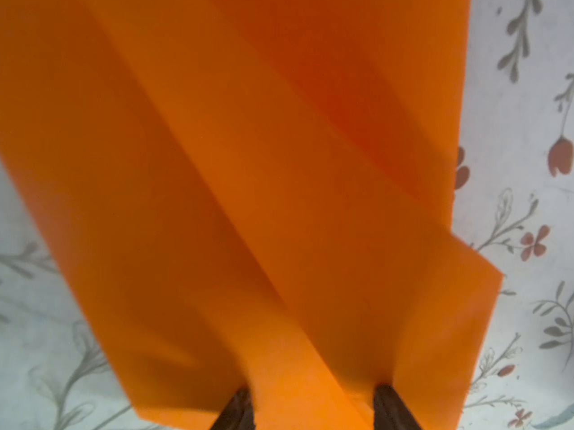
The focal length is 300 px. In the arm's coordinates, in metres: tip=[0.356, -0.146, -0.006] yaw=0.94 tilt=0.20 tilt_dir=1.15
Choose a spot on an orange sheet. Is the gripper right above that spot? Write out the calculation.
Orange sheet: at (253, 265)
Going straight down, the gripper lands at: (310, 392)
Offset right in the picture: about -0.014 m
Offset up in the picture: about 0.047 m
Picture right, in the arm's axes = (cos(yaw), sin(yaw)) = (cos(0.94), sin(0.94)) = (0.590, 0.808)
Picture up, in the arm's axes = (-sin(yaw), cos(yaw)) = (-0.808, 0.590)
Move = offset right * picture right + offset up * picture up = -0.014 * (0.590, 0.808) + 0.047 * (-0.808, 0.590) = (-0.046, 0.016) m
Goal = tip + move = (0.356, -0.146) + (-0.046, 0.016) = (0.310, -0.130) m
Length of the move = sqrt((-0.046)^2 + 0.016^2) = 0.049 m
Lined up (within 0.02 m)? 0.049 >= 0.02, so no
